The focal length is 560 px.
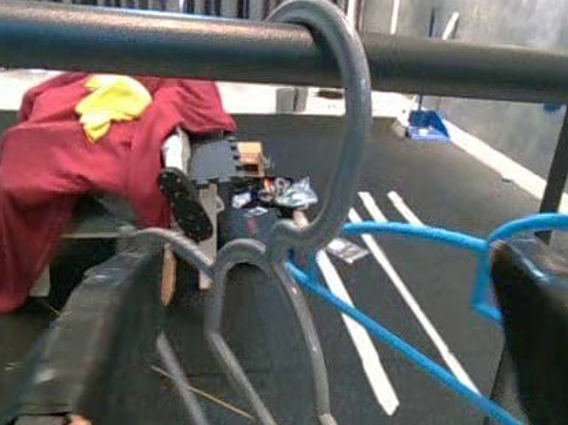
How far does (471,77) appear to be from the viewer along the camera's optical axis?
0.172m

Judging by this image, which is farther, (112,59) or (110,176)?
(110,176)

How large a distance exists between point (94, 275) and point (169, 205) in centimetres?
107.4

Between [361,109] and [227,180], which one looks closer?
[361,109]

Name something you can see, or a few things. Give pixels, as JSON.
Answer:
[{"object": "grey hanger", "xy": [285, 238]}]

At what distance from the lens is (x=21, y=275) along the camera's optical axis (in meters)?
1.316

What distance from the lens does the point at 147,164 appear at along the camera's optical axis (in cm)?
121.1

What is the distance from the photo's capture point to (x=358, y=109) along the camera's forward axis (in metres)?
0.147

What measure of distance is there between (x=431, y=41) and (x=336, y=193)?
5.8cm

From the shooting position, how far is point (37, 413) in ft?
0.218

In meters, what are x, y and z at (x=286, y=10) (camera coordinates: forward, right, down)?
(0.155, 0.001, -0.057)

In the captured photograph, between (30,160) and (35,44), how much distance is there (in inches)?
46.90

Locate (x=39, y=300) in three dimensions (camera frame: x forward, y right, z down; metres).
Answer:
(1.453, -0.644, 0.231)

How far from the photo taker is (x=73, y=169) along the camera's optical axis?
1.207 metres

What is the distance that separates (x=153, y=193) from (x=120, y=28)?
1.085m

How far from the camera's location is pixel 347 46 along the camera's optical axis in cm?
14.4

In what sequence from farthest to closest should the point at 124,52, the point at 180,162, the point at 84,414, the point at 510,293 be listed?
the point at 180,162 > the point at 124,52 > the point at 510,293 > the point at 84,414

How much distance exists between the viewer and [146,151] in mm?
1226
